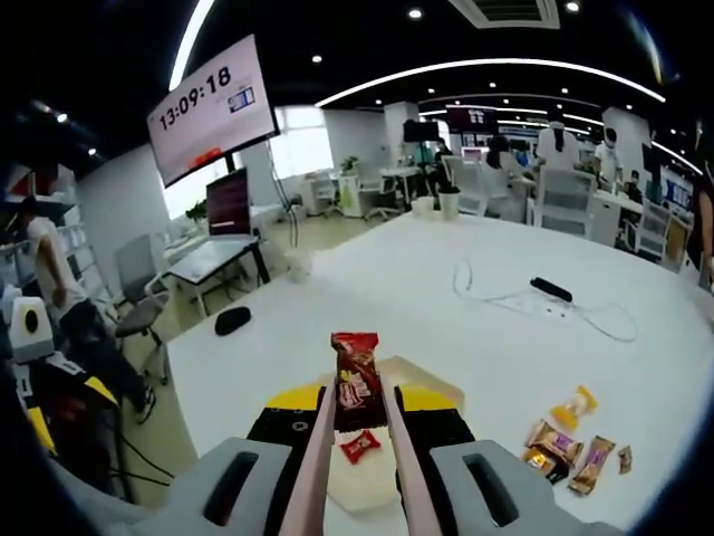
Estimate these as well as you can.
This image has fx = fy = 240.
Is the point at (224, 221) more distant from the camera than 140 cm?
no
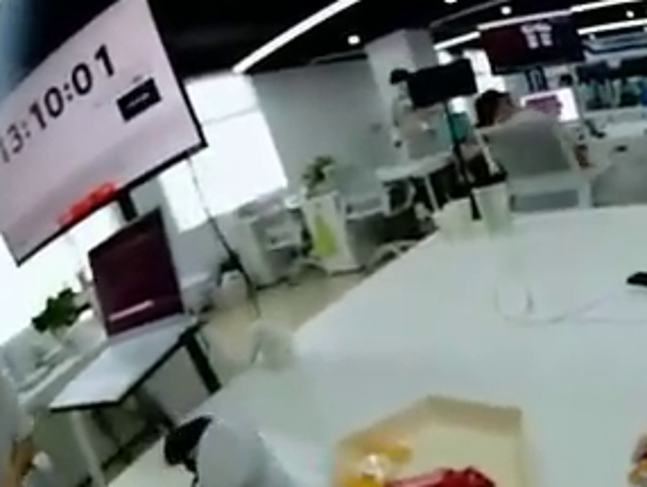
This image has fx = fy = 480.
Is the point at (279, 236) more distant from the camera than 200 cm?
yes
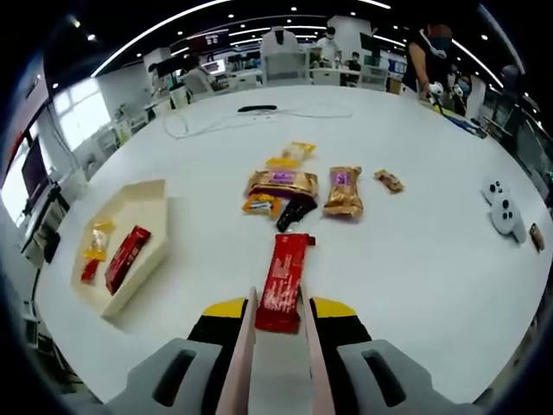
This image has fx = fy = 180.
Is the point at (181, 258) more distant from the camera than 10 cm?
yes
